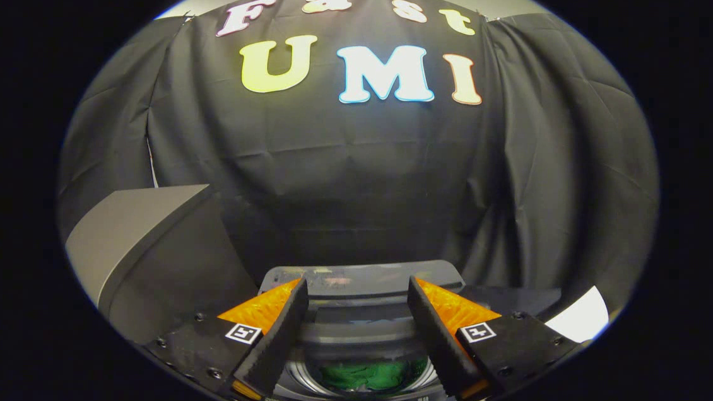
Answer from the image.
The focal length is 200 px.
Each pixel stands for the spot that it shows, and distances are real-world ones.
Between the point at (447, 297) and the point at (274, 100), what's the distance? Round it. I'd say 81 centimeters.
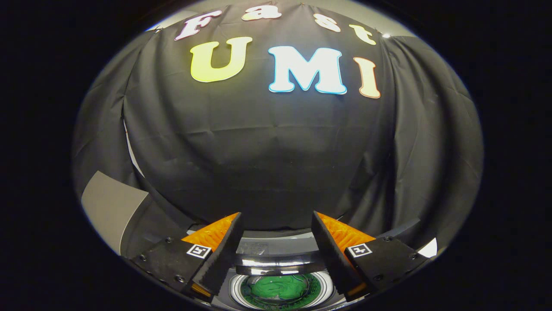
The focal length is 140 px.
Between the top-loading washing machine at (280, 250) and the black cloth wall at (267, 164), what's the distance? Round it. I'd say 49 centimeters.
